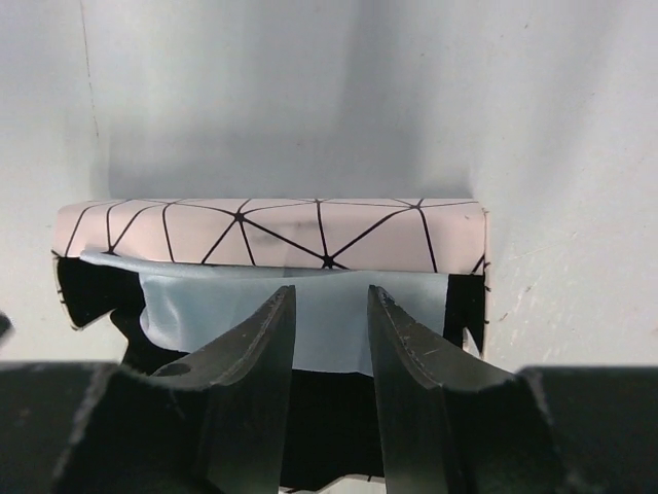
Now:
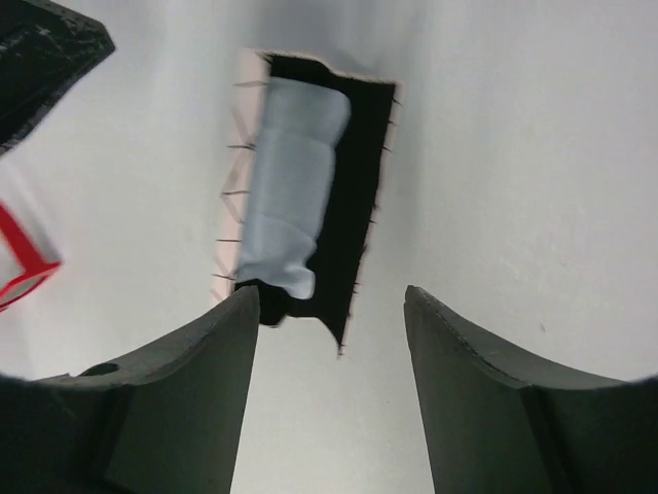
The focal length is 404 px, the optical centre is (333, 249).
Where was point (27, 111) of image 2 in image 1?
moved
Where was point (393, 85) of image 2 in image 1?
moved
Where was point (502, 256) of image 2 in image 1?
hidden
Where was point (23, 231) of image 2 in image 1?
out of view
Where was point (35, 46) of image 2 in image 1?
moved
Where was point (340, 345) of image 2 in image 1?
out of view
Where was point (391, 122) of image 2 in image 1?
moved
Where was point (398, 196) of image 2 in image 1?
hidden
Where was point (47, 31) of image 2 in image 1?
moved
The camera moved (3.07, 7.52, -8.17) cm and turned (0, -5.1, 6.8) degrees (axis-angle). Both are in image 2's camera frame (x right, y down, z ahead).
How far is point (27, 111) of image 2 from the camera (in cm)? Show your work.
Same point in image 1: it moved, so can't triangulate
Estimated depth ≈ 15.4 cm
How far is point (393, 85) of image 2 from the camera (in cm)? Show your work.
Same point in image 1: it moved, so can't triangulate
Estimated depth ≈ 22.5 cm
